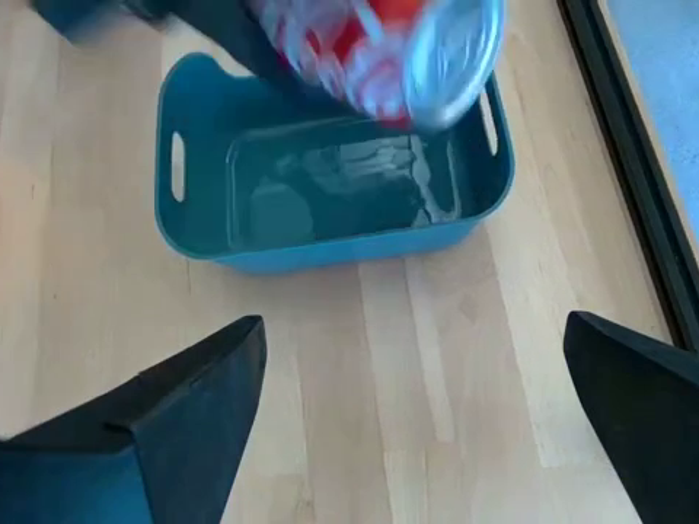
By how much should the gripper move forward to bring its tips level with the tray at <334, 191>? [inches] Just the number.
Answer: 10.0
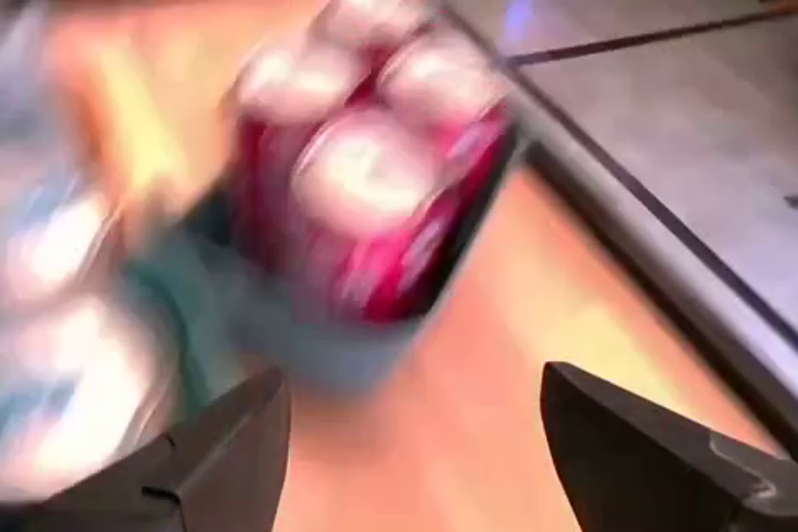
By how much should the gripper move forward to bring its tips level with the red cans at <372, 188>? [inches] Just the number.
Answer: 4.2
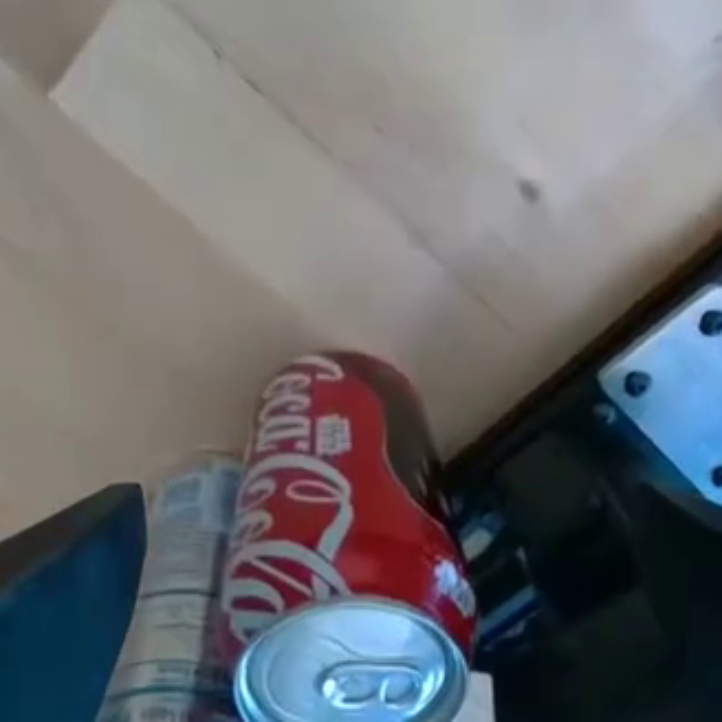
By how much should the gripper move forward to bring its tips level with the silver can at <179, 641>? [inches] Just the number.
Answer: 2.8
